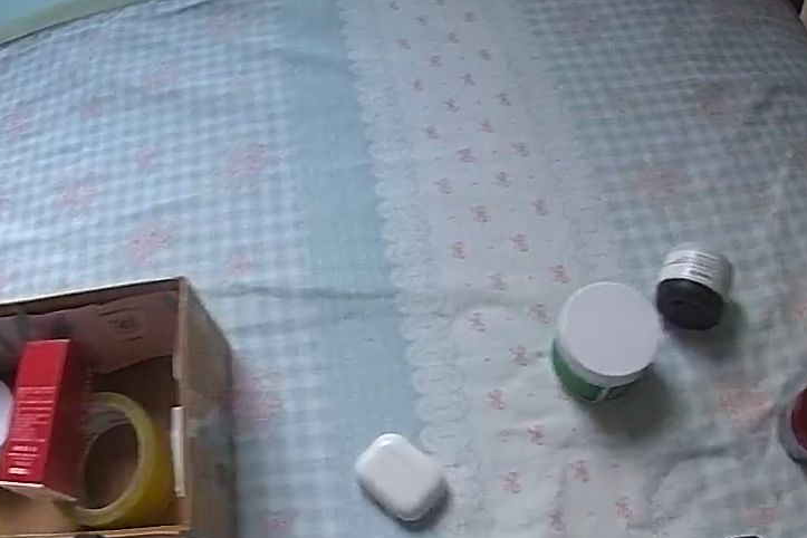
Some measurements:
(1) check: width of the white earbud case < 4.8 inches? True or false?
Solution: true
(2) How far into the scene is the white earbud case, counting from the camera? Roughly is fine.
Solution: 18 inches
